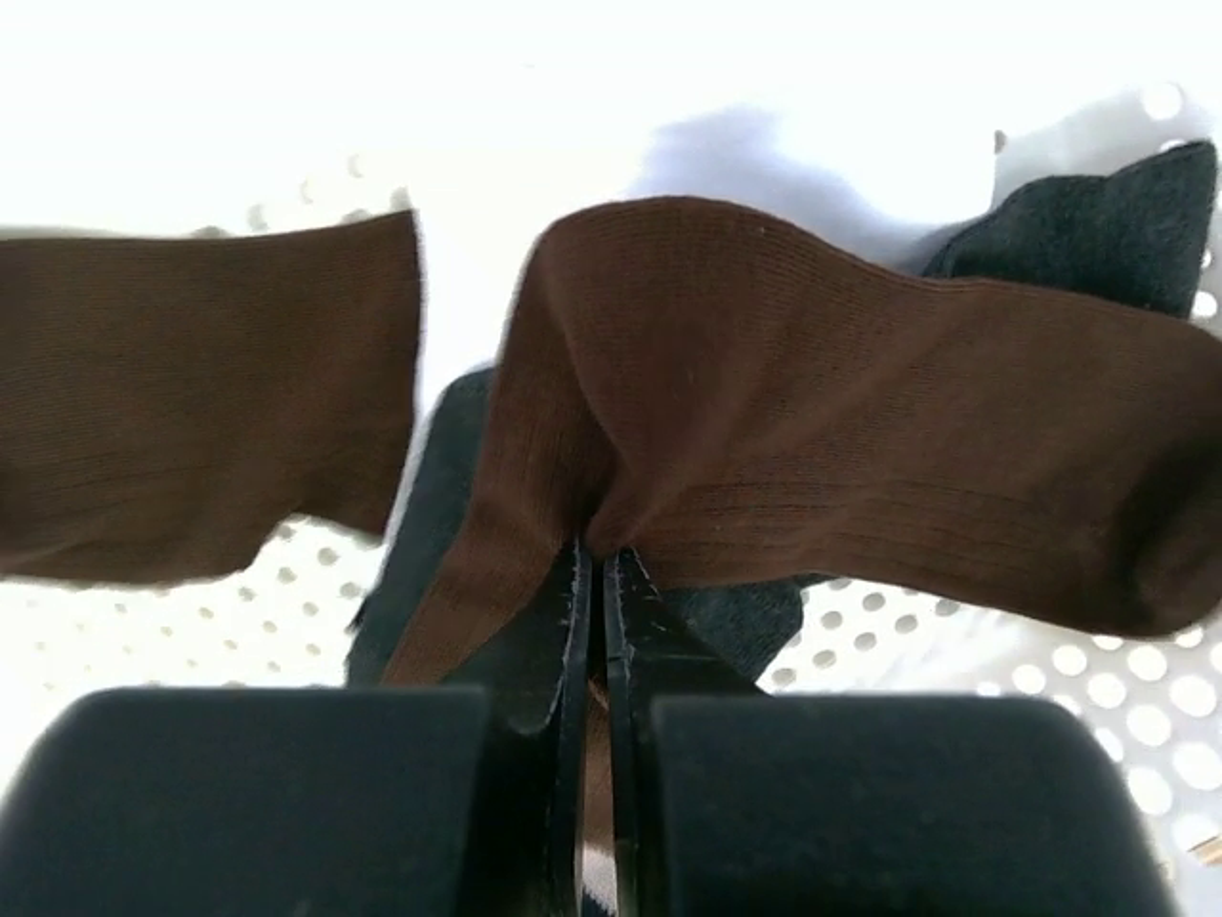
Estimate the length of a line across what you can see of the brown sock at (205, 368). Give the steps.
Real size ≈ 7.5 cm
Opposite edges: (197, 239), (220, 573)
Size in the image = √((220 − 197)² + (573 − 239)²) = 335 px
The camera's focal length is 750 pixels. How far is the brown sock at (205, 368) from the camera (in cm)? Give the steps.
Distance from the camera = focal length × real size / size in the image = 750 × 7.5 / 335 = 16.8 cm
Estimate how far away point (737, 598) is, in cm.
16.7
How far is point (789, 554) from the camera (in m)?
0.156
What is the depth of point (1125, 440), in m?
0.156
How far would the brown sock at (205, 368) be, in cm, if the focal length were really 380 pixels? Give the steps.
Distance from the camera = focal length × real size / size in the image = 380 × 7.5 / 335 = 8.5 cm
